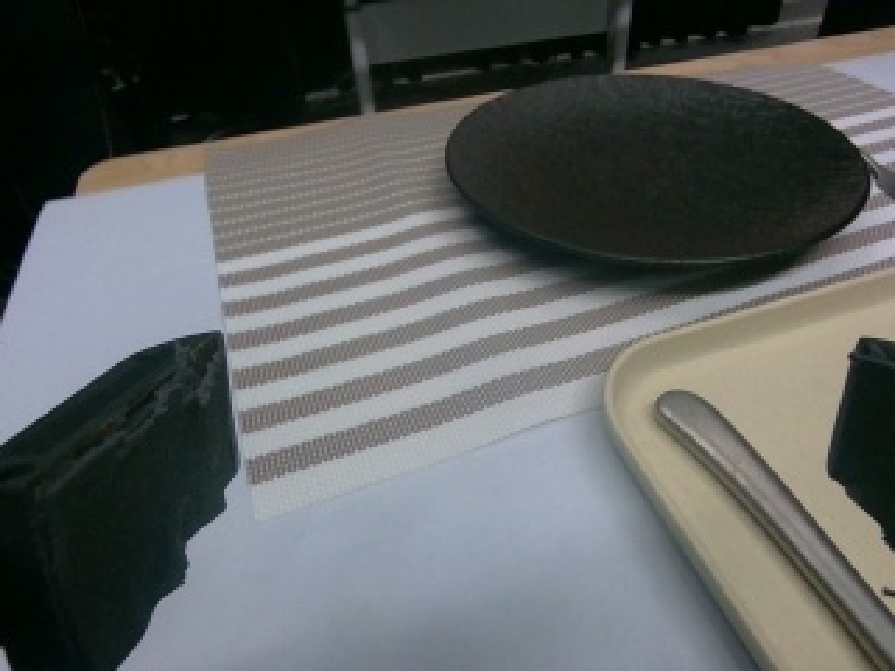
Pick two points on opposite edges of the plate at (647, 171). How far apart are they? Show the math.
Real size ≈ 20.1 cm
Edge pixels: (448, 170), (865, 170)
Size in the image = 865 - 448 = 417 px
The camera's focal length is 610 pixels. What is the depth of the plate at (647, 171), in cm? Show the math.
Distance from the camera = focal length * real size / size in the image = 610 * 20.1 / 417 = 29.4 cm
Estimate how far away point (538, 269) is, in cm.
27.7
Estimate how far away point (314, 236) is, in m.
0.304
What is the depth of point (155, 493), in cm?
7.1
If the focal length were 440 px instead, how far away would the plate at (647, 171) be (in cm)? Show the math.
Distance from the camera = focal length * real size / size in the image = 440 * 20.1 / 417 = 21.2 cm
